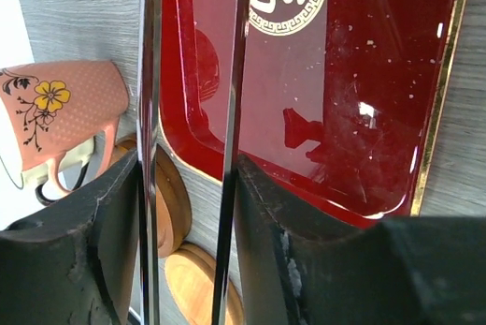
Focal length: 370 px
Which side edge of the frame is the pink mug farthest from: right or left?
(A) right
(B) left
A
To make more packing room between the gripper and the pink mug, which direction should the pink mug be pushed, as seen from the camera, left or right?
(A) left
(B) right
A
